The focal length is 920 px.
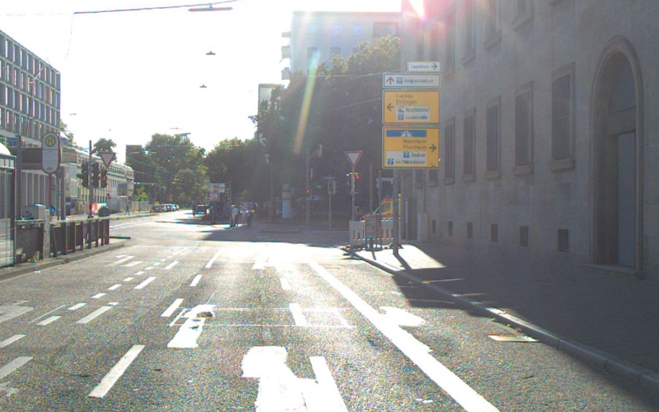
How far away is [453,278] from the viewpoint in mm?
19914

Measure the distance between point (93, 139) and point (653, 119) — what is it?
2966cm

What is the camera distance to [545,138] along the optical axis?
81.4 ft

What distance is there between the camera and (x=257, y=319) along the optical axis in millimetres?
12890

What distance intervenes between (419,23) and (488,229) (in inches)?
610

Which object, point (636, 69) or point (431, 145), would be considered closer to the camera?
point (636, 69)

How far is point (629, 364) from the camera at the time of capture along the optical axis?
9290mm

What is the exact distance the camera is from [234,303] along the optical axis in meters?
15.1

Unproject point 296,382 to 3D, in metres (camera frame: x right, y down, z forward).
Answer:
(-0.30, 1.52, 8.36)

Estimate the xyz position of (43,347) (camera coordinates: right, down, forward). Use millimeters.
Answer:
(-3110, 1468, 9916)

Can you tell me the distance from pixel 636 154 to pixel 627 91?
165cm

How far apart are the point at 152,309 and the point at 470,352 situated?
219 inches

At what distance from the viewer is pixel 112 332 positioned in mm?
11256

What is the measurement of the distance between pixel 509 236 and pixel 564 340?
56.9 feet

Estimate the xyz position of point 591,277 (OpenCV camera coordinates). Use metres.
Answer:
(5.17, 1.34, 18.56)

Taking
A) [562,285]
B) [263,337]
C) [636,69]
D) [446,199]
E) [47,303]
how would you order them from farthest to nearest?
[446,199] > [636,69] > [562,285] > [47,303] > [263,337]

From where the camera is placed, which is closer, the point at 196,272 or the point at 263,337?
the point at 263,337

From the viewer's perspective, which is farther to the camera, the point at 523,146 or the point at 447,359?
the point at 523,146

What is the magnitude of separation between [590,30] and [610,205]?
387cm

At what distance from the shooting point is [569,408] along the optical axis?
292 inches

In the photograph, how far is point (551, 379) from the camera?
878 centimetres

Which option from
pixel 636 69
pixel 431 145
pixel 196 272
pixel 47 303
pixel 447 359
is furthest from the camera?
pixel 431 145

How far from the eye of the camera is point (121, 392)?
25.0 ft
